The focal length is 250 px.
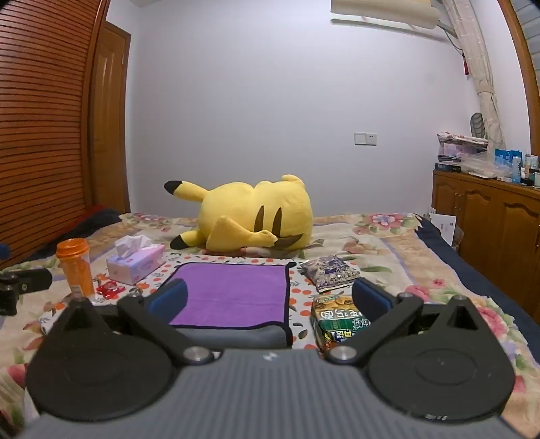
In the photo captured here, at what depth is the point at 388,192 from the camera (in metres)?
1.786

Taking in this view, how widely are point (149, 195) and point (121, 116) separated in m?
0.772

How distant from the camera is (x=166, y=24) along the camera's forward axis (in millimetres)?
1596

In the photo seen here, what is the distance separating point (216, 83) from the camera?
1.720 meters

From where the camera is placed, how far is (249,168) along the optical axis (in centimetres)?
186.6

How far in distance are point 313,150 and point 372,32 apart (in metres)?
1.180

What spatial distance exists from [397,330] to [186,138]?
80.90 inches

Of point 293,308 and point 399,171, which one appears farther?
point 399,171

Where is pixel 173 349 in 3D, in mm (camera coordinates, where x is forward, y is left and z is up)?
(58, 26, -34)

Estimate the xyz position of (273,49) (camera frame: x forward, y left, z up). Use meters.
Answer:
(1.608, -0.020, 1.336)

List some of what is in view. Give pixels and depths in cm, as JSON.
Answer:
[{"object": "green packet", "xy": [338, 321], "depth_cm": 36.3}]

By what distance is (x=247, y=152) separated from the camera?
1839 millimetres

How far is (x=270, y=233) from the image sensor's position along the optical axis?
29.81 inches

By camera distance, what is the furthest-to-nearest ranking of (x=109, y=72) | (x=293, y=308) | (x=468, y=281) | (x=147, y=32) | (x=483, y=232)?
1. (x=147, y=32)
2. (x=109, y=72)
3. (x=483, y=232)
4. (x=468, y=281)
5. (x=293, y=308)

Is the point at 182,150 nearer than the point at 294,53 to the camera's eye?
No

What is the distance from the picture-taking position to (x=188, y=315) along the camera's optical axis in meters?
0.434

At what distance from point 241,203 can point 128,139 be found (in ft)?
5.754

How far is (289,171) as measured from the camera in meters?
1.840
